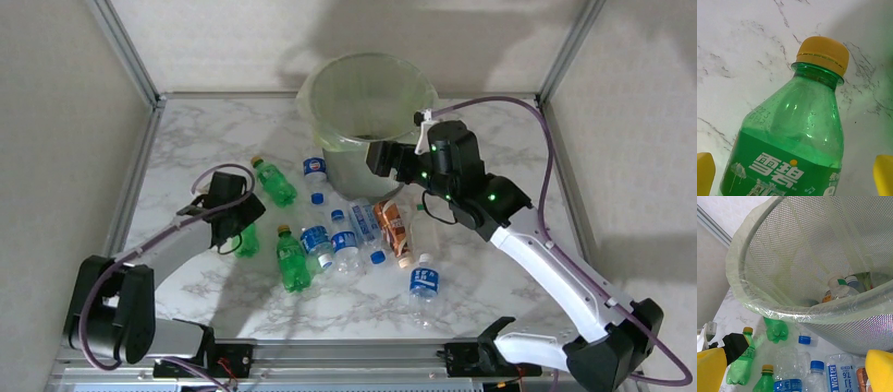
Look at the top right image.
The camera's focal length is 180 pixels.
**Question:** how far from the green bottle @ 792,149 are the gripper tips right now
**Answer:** 2.1 cm.

